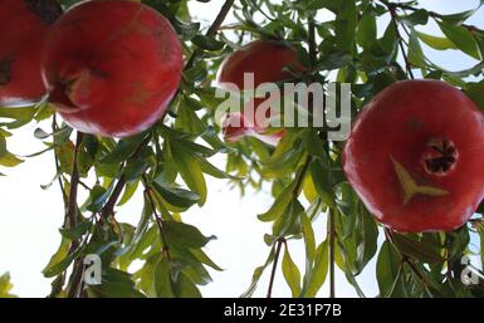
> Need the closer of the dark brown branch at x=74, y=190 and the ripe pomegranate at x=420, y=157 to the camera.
the ripe pomegranate
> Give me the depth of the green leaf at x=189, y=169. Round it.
75 cm
